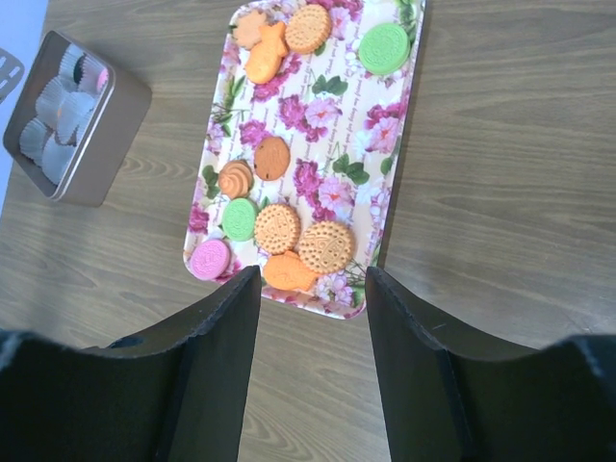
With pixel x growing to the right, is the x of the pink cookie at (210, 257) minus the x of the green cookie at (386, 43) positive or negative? negative
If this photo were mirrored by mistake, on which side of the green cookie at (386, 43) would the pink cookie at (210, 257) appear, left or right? right
